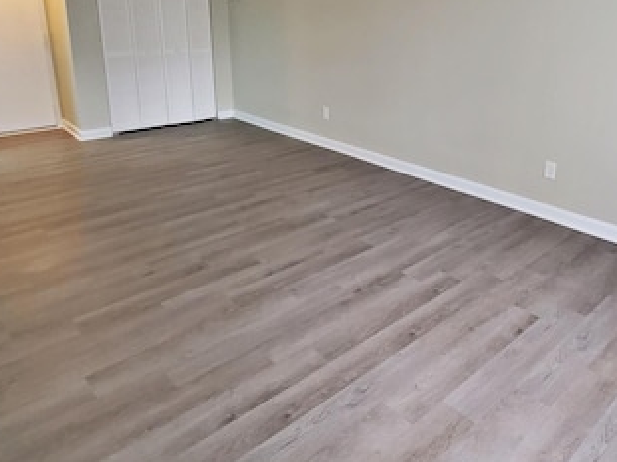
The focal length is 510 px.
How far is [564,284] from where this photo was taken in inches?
105

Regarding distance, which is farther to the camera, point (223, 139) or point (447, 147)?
point (223, 139)

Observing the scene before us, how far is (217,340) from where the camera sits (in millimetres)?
2476

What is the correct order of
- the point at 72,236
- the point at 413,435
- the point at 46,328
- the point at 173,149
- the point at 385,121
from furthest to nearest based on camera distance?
the point at 173,149 → the point at 385,121 → the point at 72,236 → the point at 46,328 → the point at 413,435

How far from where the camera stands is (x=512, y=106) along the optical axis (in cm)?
334

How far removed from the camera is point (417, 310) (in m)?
2.56

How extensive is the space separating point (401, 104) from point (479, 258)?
1.79 m

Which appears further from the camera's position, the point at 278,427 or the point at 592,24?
the point at 592,24

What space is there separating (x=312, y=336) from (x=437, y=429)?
0.72 metres

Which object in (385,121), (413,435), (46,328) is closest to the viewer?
(413,435)

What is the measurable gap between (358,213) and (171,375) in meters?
1.79

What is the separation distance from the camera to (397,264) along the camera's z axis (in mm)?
2976

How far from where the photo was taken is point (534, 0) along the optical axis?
2944 millimetres

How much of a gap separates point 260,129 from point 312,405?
4.36 meters

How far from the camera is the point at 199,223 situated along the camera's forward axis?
3.63 m

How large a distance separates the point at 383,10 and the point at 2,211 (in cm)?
321

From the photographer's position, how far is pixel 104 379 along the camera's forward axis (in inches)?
90.6

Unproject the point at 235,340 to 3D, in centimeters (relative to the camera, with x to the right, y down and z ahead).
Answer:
(-29, 45, 247)

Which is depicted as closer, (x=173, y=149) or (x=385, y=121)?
(x=385, y=121)

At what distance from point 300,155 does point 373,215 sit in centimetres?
161

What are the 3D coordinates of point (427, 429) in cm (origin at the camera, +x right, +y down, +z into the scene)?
(44, 68, 193)

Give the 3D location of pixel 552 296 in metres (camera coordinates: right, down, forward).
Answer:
(1.27, 0.33, 2.58)

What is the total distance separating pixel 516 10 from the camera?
3.07 m
